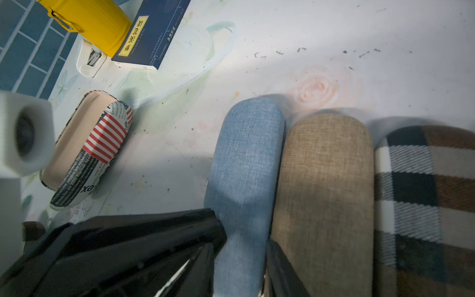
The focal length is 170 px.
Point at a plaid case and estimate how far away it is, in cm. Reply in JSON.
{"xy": [424, 192], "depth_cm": 9.5}
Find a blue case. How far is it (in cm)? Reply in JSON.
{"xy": [246, 166], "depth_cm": 13.7}
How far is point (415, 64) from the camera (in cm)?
14.8
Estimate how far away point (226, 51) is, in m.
0.242
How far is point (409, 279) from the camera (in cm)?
8.8
